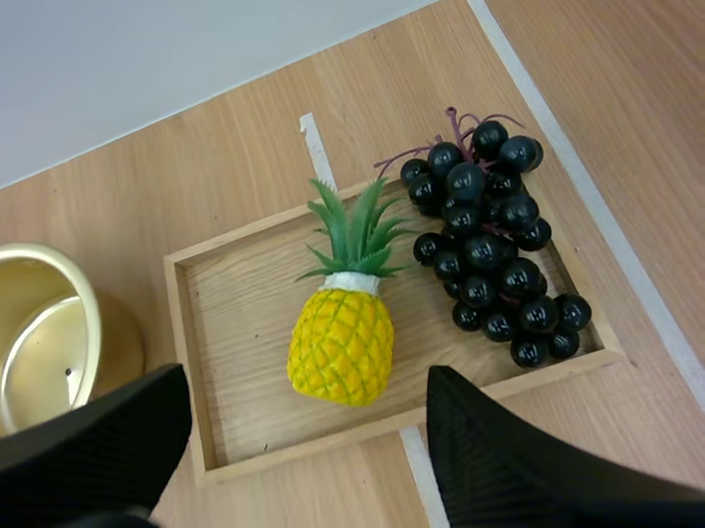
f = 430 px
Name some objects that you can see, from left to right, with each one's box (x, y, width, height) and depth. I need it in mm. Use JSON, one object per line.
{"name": "yellow pot", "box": [0, 243, 144, 194], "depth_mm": 333}
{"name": "wooden tray", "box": [165, 176, 458, 309], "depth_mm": 307}
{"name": "yellow toy pineapple", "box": [288, 179, 121, 227], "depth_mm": 223}
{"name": "black grape bunch", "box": [375, 107, 217, 260], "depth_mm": 230}

